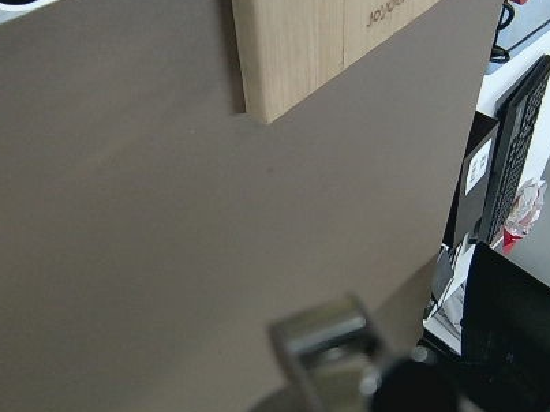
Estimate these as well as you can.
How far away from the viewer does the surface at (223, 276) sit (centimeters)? 42.6 cm
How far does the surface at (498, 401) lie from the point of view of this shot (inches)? 38.8 in
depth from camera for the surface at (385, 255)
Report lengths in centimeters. 64.6 cm
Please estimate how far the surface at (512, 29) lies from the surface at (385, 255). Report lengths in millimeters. 350 mm
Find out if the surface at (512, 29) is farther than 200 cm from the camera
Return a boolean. false
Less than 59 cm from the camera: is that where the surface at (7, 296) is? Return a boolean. true
